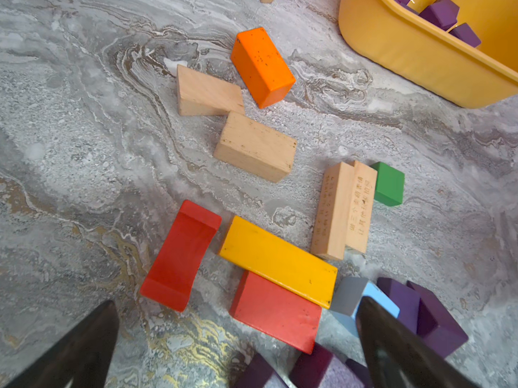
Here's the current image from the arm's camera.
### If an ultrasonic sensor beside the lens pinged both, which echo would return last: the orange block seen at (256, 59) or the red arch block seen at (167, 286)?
The orange block

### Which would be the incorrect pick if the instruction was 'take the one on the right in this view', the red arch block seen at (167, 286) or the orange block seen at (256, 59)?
The red arch block

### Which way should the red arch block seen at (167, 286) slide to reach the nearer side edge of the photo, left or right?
Left

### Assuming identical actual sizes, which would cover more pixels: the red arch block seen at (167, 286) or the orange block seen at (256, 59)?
The red arch block

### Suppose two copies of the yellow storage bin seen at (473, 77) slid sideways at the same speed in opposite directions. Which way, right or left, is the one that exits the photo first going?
Right

